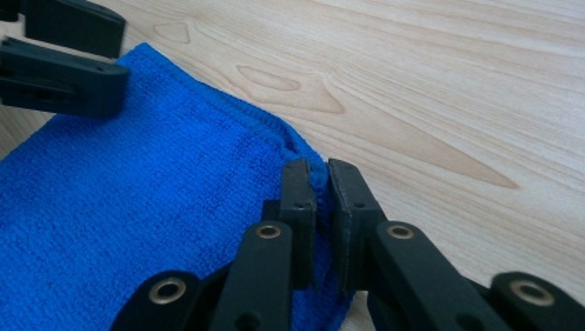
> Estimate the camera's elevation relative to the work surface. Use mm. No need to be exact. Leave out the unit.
108
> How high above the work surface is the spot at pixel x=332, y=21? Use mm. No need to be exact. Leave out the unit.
0
